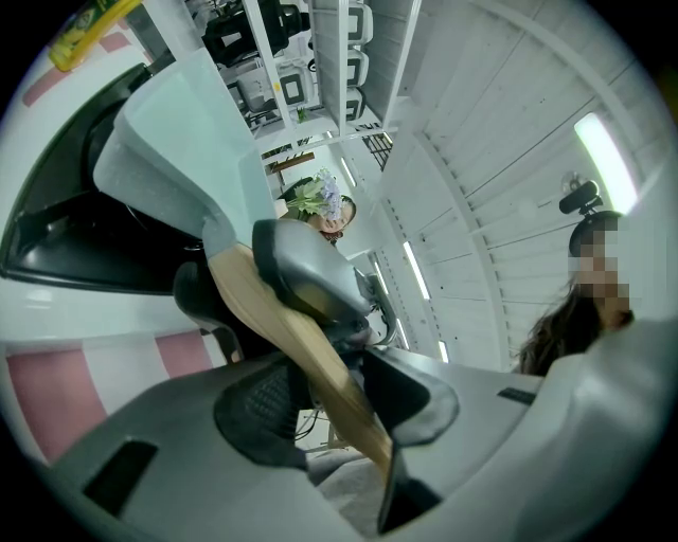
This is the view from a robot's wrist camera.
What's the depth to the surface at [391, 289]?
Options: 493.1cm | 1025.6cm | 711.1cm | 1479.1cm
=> 493.1cm
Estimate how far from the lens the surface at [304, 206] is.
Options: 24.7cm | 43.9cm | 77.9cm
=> 43.9cm
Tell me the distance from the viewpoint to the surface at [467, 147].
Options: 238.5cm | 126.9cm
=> 126.9cm
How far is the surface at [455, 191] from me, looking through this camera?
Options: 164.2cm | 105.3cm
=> 164.2cm
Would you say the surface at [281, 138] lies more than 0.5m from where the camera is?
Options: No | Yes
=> Yes
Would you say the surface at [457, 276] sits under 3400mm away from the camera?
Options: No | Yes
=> Yes
